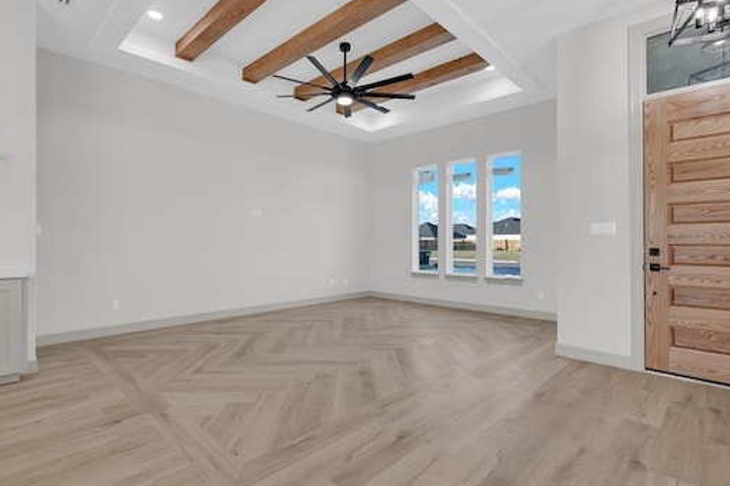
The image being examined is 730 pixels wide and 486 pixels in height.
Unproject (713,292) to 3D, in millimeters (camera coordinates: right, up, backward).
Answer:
(2778, -390, -3121)

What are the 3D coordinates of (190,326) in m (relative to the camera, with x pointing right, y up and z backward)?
(-2.33, -1.11, -5.10)

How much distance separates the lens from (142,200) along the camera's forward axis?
4.95 metres

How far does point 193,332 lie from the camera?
4782mm

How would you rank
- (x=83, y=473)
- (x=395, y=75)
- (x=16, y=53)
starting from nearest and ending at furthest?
1. (x=83, y=473)
2. (x=16, y=53)
3. (x=395, y=75)

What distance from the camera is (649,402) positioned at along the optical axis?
9.12ft

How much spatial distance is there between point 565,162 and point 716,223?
1.29 metres

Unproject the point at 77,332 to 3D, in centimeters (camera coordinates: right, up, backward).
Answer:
(-333, -103, -440)

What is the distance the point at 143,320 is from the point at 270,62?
12.1ft

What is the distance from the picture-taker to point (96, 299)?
456cm

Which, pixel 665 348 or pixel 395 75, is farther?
pixel 395 75

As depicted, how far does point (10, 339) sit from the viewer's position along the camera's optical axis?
3.12m

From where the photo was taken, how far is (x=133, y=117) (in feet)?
15.9

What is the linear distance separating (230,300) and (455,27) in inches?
183

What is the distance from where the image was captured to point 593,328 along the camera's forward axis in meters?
3.70

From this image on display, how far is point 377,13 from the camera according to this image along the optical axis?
147 inches

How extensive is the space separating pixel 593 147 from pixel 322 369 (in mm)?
3280

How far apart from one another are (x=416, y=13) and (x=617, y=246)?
10.1 feet

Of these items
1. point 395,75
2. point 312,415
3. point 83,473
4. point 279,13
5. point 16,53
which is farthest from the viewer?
point 395,75

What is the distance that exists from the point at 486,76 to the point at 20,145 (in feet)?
18.6

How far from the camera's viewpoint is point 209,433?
230cm

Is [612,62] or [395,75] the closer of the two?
[612,62]

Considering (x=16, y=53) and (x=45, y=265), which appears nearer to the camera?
(x=16, y=53)
